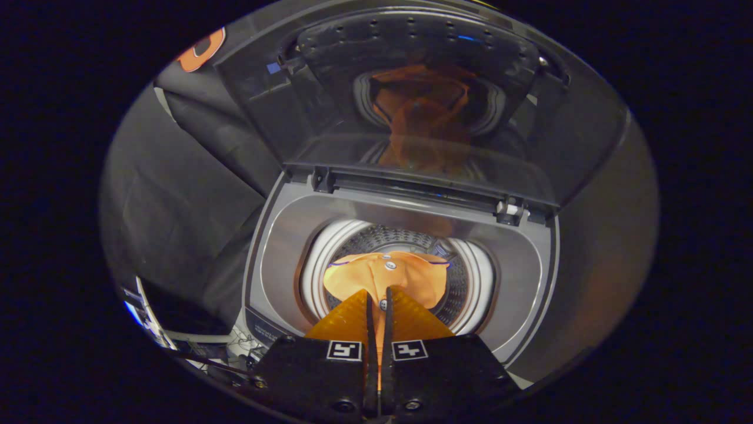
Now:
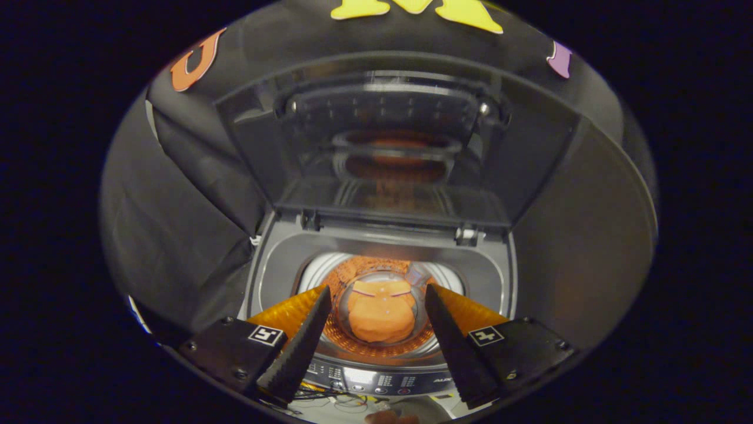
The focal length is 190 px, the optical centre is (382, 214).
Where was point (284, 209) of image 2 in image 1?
[295, 168]
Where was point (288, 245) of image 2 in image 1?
[298, 208]
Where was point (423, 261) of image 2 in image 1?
[451, 237]
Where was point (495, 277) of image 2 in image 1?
[533, 263]
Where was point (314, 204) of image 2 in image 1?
[329, 162]
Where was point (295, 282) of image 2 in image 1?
[305, 249]
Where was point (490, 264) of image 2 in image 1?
[531, 248]
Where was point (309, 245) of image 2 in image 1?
[323, 209]
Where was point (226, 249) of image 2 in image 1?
[244, 216]
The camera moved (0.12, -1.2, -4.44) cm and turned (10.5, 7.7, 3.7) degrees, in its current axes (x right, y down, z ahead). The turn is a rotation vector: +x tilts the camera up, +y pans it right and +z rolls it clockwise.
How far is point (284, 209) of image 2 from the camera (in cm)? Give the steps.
Same point in image 1: (295, 168)
Lens distortion: too large to triangulate
Depth: about 25.0 cm
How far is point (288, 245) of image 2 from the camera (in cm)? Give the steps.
Same point in image 1: (298, 208)
Lens distortion: too large to triangulate
Depth: about 25.4 cm
